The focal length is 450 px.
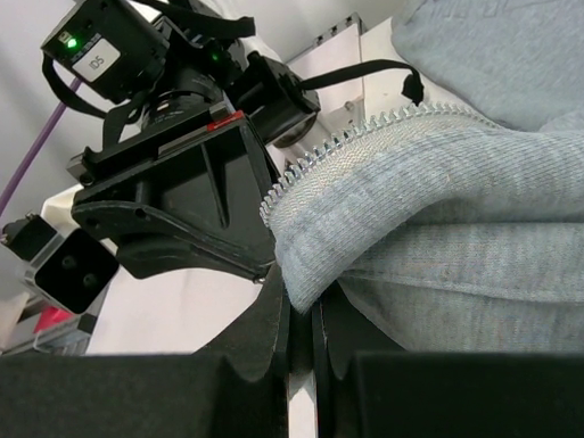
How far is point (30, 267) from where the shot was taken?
0.251m

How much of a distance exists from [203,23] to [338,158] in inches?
10.46

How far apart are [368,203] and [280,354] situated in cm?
3.6

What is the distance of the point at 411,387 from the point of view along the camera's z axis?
3.5 cm

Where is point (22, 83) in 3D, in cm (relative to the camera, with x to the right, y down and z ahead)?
(-57.7, -29.0, 96.8)

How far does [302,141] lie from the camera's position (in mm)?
497

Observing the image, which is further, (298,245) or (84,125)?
(84,125)

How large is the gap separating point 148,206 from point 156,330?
444 mm

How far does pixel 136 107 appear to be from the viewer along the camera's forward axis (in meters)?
0.278

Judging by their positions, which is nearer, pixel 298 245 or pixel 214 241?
pixel 298 245

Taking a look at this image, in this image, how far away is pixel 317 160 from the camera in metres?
0.107

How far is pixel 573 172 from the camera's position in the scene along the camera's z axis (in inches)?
4.20

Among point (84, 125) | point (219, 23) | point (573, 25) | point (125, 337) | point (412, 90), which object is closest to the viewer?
point (219, 23)

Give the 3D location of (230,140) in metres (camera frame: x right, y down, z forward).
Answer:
(-0.030, -0.038, 0.217)

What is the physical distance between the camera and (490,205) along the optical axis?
10.6 cm

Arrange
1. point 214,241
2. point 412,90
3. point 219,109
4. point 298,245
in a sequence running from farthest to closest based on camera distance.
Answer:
point 412,90
point 219,109
point 214,241
point 298,245

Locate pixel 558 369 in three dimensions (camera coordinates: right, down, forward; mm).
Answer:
(20, 11, 33)

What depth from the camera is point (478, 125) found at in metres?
0.107

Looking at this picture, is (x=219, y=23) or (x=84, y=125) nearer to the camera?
(x=219, y=23)

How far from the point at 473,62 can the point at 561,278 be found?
45.3 centimetres

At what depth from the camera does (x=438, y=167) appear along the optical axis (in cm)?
9.7

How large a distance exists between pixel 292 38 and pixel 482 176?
0.779 meters

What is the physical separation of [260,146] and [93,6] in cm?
13.1
